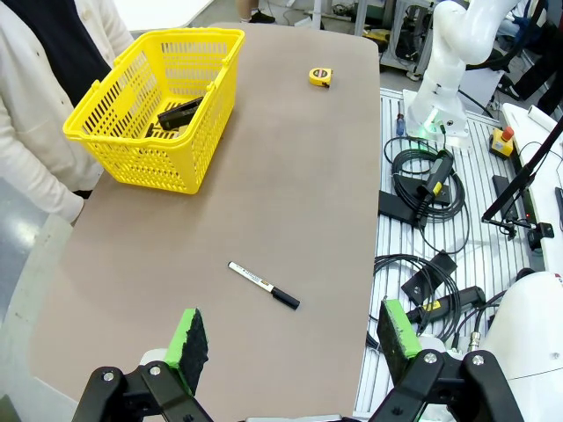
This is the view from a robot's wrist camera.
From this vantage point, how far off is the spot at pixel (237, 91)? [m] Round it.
about 0.77 m
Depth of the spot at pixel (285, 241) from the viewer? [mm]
about 564 mm
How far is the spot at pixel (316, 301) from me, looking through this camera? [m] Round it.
about 0.51 m
